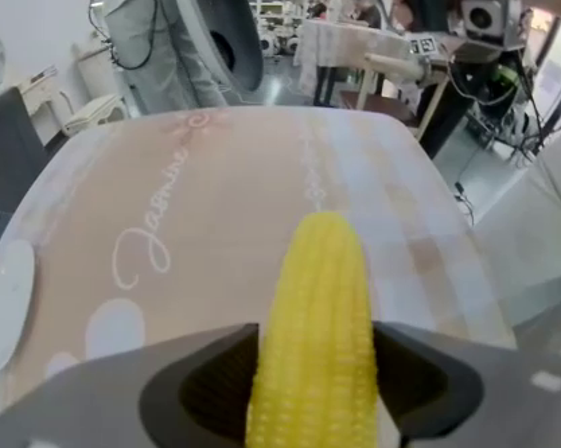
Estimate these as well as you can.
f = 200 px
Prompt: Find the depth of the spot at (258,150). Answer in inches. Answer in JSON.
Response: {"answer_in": 9.1}

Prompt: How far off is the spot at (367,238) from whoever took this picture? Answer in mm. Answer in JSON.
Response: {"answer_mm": 159}

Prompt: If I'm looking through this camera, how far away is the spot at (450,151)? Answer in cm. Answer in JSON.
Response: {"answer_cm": 138.7}

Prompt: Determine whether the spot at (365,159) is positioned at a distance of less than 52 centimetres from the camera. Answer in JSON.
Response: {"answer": true}

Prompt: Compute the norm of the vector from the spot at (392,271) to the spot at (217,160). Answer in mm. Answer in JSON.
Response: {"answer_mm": 208}

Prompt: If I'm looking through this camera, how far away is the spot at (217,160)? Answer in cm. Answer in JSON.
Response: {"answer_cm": 22.2}

